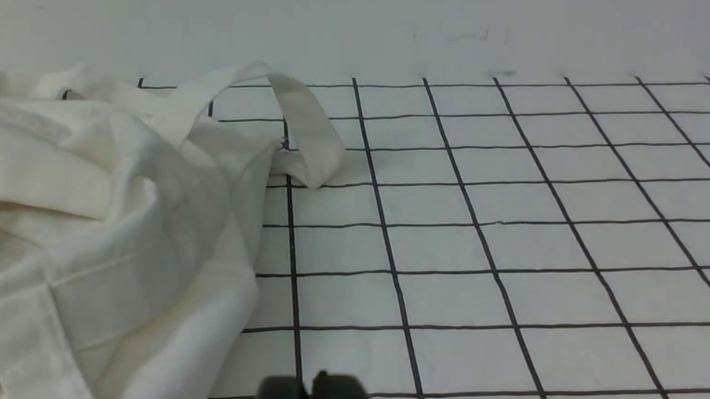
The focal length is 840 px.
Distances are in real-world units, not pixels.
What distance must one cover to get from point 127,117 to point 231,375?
0.12 m

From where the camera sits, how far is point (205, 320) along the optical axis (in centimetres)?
32.7

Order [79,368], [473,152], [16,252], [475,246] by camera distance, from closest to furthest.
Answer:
[79,368]
[16,252]
[475,246]
[473,152]

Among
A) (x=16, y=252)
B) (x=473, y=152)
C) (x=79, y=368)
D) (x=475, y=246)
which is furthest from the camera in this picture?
(x=473, y=152)

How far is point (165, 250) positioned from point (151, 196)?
0.02 m

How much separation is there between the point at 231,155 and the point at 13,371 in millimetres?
179

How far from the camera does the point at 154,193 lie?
31.4 cm

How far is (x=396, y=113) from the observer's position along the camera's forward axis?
1.857 feet

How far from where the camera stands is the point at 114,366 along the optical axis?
0.30 m

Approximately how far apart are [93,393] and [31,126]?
0.545 feet

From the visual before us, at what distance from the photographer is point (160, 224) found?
0.32 meters

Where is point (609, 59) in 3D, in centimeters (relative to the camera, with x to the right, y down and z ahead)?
(17.8, -9.9, 62.2)

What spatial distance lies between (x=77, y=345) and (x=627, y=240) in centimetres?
30.1

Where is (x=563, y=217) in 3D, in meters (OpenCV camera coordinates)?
(0.113, 0.010, 0.479)

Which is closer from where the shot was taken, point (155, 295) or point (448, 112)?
point (155, 295)

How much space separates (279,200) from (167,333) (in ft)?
0.54

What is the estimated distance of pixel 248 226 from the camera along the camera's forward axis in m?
0.41

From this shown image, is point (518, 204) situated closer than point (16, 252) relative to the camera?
No

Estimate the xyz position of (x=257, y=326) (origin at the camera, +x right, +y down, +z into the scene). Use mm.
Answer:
(-44, 58, 379)

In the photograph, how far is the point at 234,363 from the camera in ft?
1.18

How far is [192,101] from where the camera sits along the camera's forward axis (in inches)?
16.22

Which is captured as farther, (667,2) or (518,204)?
(667,2)

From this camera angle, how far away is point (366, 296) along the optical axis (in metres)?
0.41
